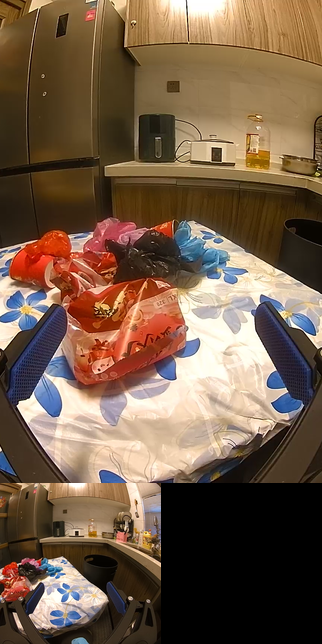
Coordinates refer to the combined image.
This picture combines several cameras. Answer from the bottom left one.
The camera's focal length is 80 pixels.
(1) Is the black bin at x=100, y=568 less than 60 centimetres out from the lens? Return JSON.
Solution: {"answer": true}
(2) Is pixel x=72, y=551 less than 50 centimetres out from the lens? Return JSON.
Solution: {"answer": false}
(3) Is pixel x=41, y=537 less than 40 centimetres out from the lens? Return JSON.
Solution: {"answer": false}
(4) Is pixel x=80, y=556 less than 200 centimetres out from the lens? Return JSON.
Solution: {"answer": true}
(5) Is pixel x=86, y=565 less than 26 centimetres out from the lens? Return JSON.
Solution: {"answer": false}
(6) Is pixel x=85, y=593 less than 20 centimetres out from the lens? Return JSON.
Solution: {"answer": false}
